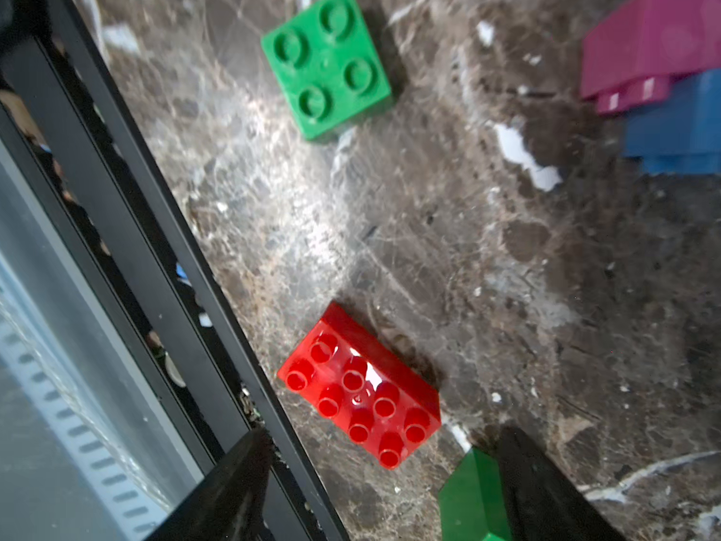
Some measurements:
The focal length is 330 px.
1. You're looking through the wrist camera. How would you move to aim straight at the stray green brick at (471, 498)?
It needs 38 mm right and 54 mm down.
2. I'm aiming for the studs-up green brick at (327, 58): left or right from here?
The studs-up green brick at (327, 58)? left.
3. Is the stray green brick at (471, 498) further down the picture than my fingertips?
Yes.
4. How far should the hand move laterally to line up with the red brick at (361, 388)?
It comes to 8 mm left.
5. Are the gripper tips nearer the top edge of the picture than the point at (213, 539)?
Yes.
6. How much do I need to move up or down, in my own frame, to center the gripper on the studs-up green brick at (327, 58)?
Offset is 95 mm up.
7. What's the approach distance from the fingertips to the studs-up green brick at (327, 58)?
Approx. 55 mm.
